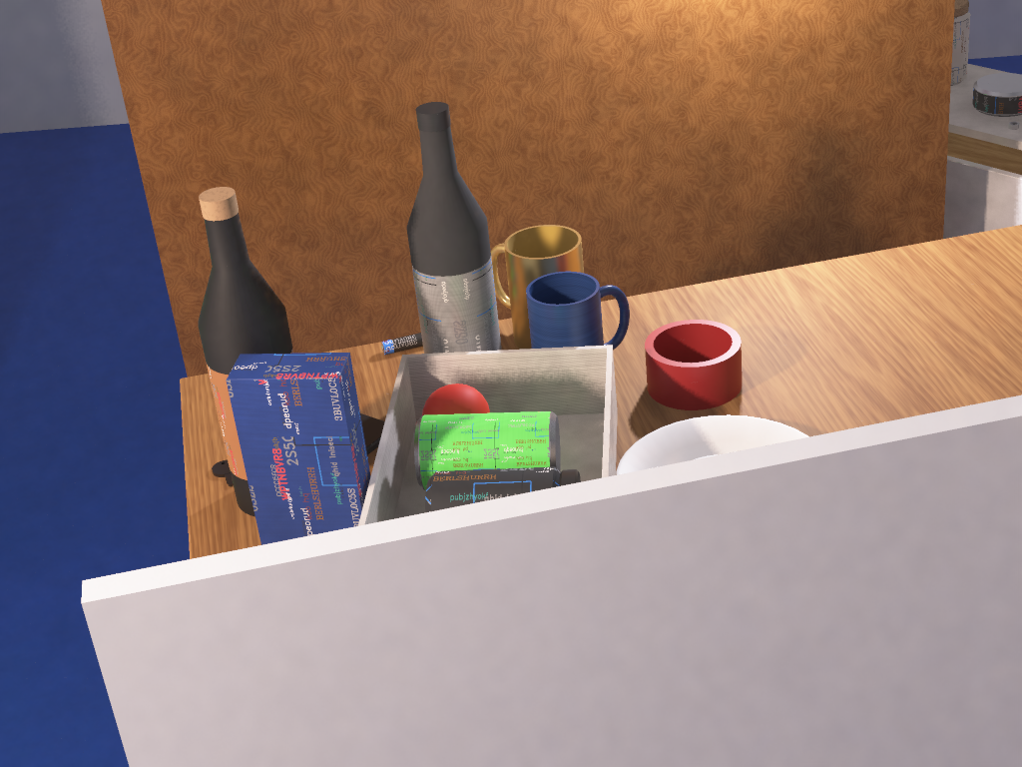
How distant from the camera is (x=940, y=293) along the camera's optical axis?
167.9 cm

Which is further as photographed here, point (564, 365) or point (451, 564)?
point (564, 365)

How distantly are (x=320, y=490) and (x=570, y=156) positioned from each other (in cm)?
71.7

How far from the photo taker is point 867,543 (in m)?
0.925

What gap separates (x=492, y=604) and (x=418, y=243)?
0.646m

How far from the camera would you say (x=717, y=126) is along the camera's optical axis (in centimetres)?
192.9

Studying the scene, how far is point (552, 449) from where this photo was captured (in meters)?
1.365

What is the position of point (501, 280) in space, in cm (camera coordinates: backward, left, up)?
(-197.1, 1.2, 12.7)

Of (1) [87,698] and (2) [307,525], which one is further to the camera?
(1) [87,698]

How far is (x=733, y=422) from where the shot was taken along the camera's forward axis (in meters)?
1.470

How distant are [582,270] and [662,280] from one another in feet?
1.345

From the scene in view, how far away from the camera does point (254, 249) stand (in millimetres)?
1884

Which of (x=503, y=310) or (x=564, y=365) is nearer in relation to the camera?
(x=564, y=365)

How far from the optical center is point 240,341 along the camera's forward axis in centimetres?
134.6

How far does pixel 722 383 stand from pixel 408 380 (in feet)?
0.977

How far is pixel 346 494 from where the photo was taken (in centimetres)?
133.1

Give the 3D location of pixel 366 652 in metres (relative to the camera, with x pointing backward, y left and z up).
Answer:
(-0.889, 0.080, -0.150)
